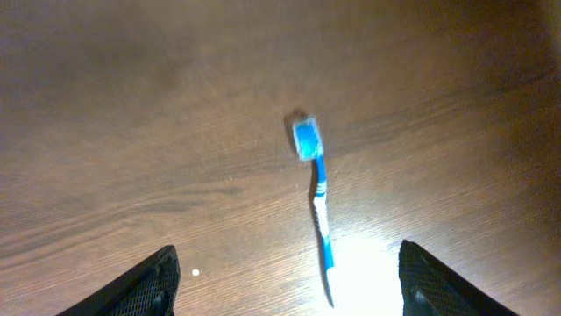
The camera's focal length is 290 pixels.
Does the TCP fall short of the blue-and-white toothbrush after 10 inches along its heading? Return a boolean.
Answer: false
In this wrist-cam shot, is the blue-and-white toothbrush on the left or the right side of the fingers?
Answer: right
